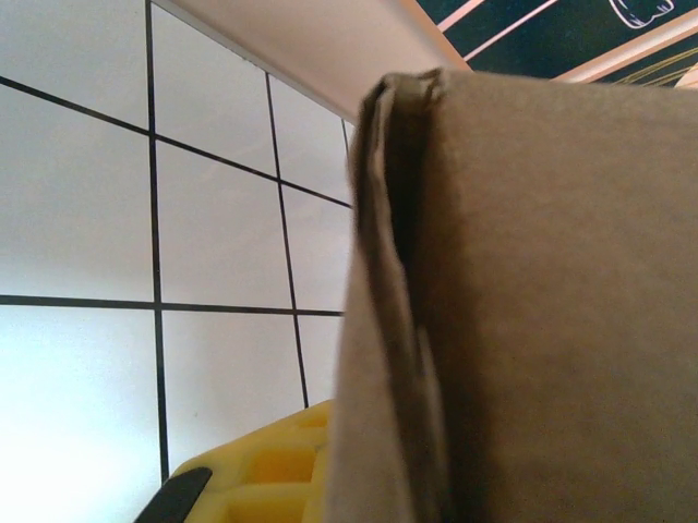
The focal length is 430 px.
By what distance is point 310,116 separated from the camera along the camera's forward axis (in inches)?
15.03

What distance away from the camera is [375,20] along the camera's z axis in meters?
0.357

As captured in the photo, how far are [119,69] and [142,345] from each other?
0.156 meters

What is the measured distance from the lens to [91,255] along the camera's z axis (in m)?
0.201

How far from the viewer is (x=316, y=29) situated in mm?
356

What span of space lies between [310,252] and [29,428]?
0.204m

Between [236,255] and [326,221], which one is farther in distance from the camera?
[326,221]

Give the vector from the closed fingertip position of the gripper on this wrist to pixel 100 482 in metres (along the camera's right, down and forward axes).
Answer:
(-0.104, 0.057, 0.084)

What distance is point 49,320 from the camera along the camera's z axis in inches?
7.08

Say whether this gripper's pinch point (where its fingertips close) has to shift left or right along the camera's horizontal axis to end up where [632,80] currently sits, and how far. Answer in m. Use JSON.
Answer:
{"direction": "right", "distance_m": 0.332}

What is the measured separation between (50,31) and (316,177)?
0.652 ft

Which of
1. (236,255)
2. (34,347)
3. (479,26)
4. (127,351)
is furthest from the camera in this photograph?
(479,26)

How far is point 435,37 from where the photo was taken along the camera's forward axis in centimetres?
38.8

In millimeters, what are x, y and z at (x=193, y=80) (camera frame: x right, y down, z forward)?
(-101, -121, 282)

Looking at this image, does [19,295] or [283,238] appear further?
[283,238]

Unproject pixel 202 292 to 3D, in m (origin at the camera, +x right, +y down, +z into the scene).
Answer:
(-0.082, 0.016, 0.243)

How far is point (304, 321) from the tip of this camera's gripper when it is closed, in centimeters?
21.2

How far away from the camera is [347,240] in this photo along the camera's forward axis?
37.4 cm

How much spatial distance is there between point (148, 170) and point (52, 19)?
0.086 metres

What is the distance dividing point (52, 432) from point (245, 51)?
0.945 ft

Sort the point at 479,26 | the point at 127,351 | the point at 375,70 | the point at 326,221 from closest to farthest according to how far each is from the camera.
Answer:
the point at 127,351
the point at 326,221
the point at 479,26
the point at 375,70

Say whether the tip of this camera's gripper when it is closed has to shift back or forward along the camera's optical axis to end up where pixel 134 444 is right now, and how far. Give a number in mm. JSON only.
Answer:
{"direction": "forward", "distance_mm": 99}

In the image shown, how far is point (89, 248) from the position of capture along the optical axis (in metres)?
0.201

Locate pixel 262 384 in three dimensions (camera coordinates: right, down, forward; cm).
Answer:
(-5.1, 7.2, 25.9)

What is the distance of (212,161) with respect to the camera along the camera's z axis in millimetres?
277

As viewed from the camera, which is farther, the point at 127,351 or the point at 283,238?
the point at 283,238

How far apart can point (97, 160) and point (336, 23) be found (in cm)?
23.3
